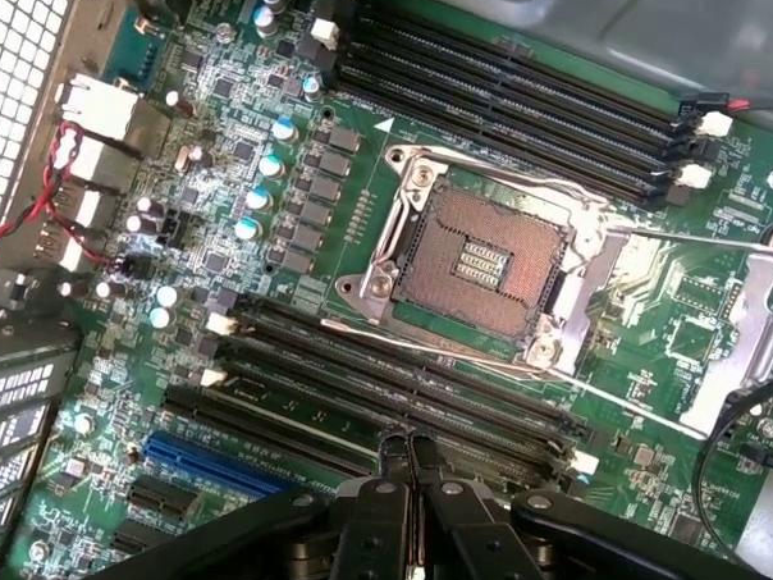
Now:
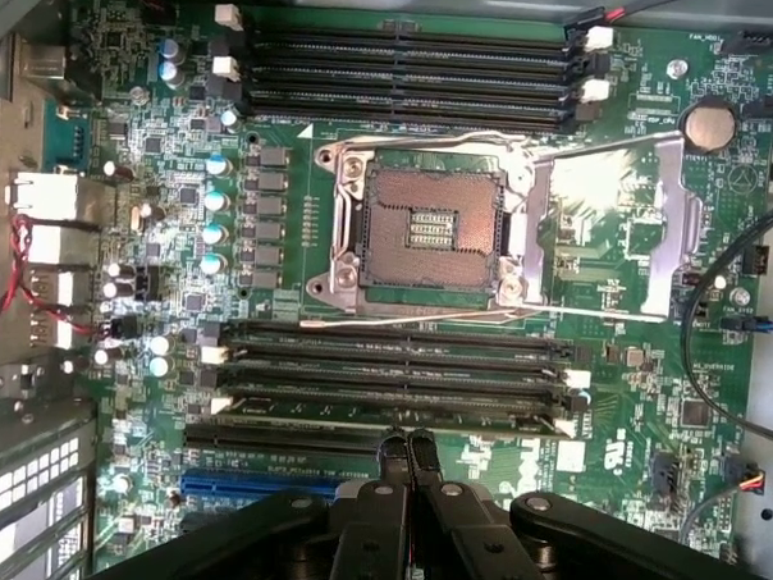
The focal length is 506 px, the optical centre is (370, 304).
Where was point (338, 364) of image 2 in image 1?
[343, 371]
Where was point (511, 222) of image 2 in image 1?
[564, 281]
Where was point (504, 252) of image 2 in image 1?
[548, 311]
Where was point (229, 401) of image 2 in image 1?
[222, 376]
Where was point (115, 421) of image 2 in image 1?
[97, 359]
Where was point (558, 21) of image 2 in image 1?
[676, 93]
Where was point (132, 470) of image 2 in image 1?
[98, 413]
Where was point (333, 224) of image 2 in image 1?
[383, 227]
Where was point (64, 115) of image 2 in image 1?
[141, 29]
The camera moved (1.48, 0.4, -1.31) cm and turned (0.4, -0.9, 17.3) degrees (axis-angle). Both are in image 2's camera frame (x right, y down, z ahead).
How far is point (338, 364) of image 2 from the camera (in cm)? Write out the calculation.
Match in image 1: (343, 371)
Lens distortion: small
With the camera's turn undone = (343, 371) rotated by (-0.4, 0.9, -17.3) degrees = (373, 378)
Parallax in x = 373 − 338 = 35 px
Pixels from centre = 373 − 370 = 3 px
Depth = (focal length × move right − pixels from centre × move ahead) ÷ parallax = (506 × 1.48 − 3 × (-1.31)) ÷ 35 = (748.88 − (-3.93)) ÷ 35 = 752.81 ÷ 35 = 21.5 cm
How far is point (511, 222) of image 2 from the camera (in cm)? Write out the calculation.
Match in image 1: (564, 281)
Lens distortion: small
With the camera's turn undone = (564, 281) rotated by (-0.4, 0.9, -17.3) degrees = (558, 226)
Parallax in x = 558 − 511 = 47 px
Pixels from centre = 558 − 370 = 188 px
Depth = (focal length × move right − pixels from centre × move ahead) ÷ parallax = (506 × 1.48 − 188 × (-1.31)) ÷ 47 = (748.88 − (-246.28)) ÷ 47 = 995.16 ÷ 47 = 21.2 cm
